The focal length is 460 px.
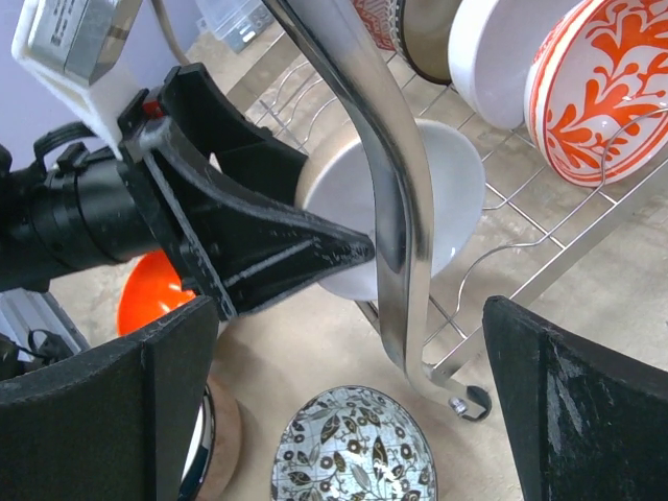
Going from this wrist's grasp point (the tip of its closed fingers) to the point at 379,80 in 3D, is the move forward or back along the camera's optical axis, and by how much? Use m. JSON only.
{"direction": "back", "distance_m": 0.053}

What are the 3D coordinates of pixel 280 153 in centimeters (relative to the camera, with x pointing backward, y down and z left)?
(-27.6, -5.8, 3.2)

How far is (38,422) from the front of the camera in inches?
2.62

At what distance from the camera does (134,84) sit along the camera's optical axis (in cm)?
22.2

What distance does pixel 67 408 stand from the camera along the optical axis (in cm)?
7.3

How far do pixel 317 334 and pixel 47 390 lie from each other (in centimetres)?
32.7

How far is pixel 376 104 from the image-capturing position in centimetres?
9.9

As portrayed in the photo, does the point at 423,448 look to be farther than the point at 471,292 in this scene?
No

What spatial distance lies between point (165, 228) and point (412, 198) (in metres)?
0.128

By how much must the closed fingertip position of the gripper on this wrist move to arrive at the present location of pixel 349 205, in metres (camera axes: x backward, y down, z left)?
(-0.088, -0.041, -0.003)

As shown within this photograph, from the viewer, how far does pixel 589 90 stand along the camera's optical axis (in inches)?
10.32

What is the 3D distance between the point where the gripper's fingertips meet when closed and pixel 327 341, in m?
0.246

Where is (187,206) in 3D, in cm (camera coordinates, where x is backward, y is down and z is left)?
(-19.9, -1.9, 6.3)

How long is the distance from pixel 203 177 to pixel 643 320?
27.2 cm

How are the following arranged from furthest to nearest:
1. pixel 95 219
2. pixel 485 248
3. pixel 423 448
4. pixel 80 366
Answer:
pixel 485 248 → pixel 423 448 → pixel 95 219 → pixel 80 366

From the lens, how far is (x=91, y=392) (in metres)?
0.080

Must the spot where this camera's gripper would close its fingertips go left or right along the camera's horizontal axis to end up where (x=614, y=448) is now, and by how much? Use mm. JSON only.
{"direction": "right", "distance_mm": 42}

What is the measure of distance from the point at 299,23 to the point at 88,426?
8.1 centimetres

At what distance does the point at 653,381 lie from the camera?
75 mm

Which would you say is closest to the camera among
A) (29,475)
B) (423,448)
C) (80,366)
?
(29,475)

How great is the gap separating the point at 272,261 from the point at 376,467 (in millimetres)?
163

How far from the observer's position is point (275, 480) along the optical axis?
0.296 meters

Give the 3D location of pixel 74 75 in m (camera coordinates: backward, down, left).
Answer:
(-0.176, -0.066, 0.098)

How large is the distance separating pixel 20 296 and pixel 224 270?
24.77 inches

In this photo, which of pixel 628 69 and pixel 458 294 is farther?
pixel 458 294

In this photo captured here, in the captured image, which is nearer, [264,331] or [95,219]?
[95,219]

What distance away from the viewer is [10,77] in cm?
63.1
